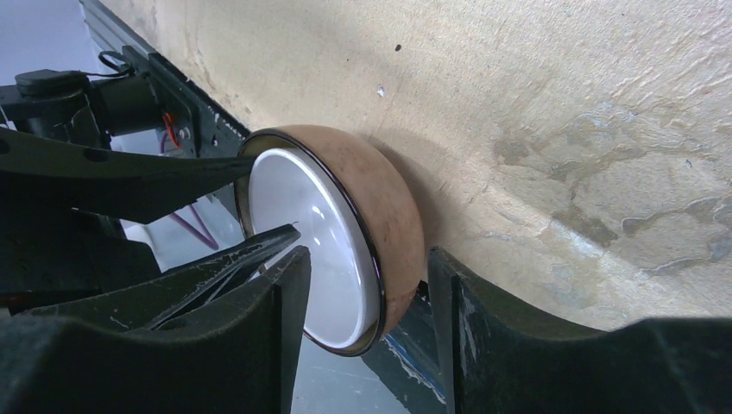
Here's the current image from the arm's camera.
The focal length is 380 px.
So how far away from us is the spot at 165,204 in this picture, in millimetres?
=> 200
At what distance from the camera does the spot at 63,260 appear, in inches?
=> 5.9
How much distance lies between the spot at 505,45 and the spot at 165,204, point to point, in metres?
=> 0.183
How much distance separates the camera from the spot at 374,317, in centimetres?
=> 17.2
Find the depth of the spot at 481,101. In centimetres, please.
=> 16.6
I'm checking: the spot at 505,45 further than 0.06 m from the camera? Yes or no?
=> yes
